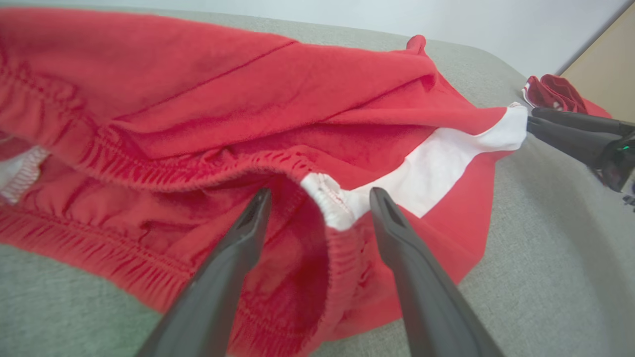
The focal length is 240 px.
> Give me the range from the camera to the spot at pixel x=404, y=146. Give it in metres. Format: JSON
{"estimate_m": 0.164}
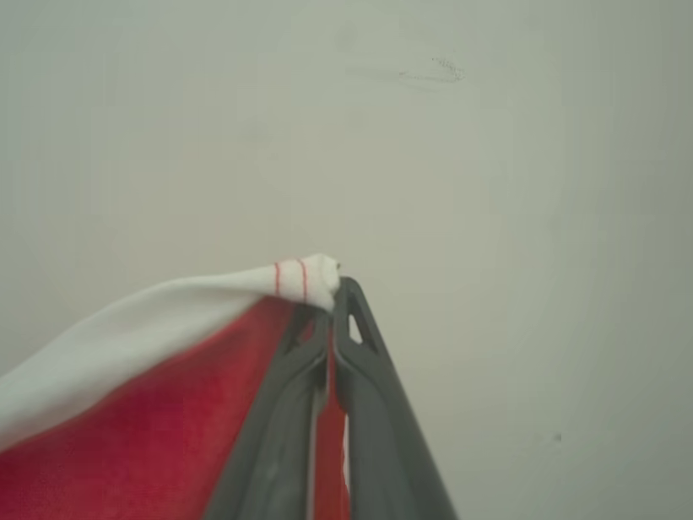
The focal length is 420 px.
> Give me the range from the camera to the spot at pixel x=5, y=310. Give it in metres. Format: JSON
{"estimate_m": 0.328}
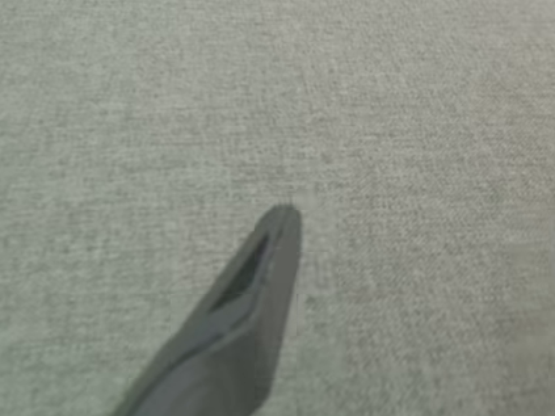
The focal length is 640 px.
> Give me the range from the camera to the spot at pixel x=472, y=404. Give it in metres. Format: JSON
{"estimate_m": 0.105}
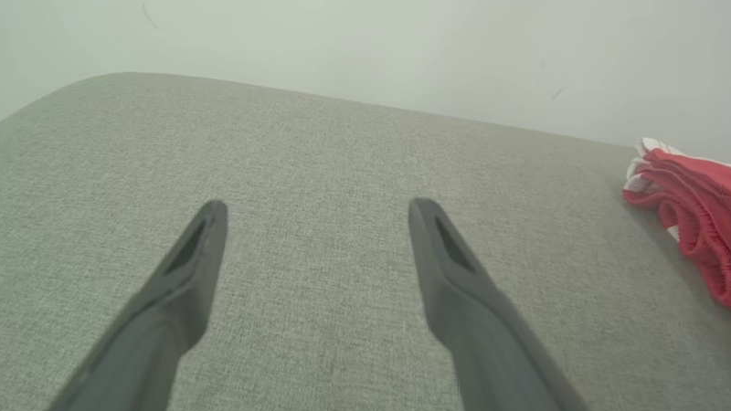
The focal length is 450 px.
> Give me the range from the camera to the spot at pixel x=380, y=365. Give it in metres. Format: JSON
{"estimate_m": 0.209}
